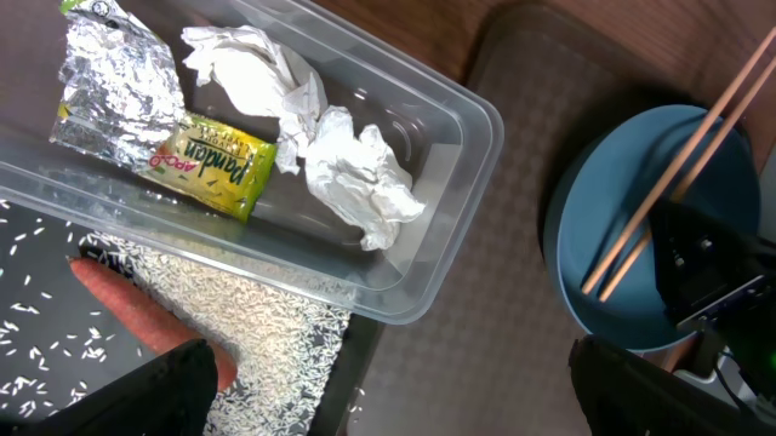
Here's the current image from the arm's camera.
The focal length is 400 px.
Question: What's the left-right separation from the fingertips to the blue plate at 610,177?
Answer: 0.193 meters to the right

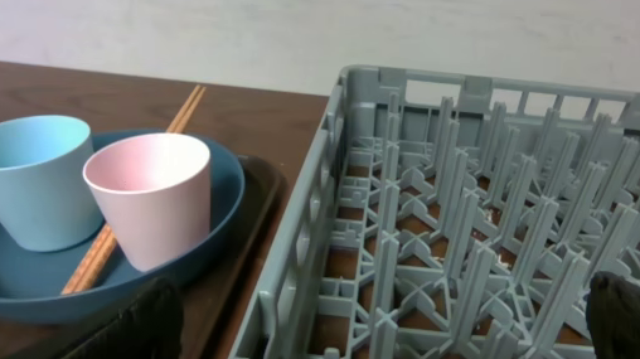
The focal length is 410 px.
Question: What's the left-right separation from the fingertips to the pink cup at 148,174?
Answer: 0.172 meters to the left

